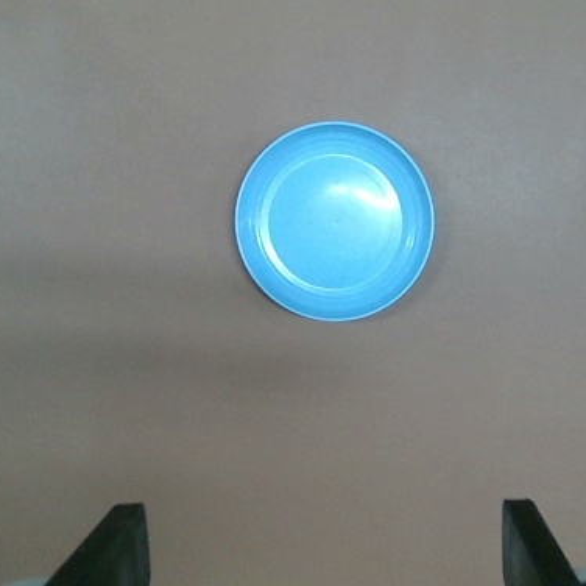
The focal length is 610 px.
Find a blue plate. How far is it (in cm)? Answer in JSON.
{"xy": [334, 209], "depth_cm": 61.1}
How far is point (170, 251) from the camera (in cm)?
62.0
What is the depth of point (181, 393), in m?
0.639
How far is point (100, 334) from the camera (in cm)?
62.8
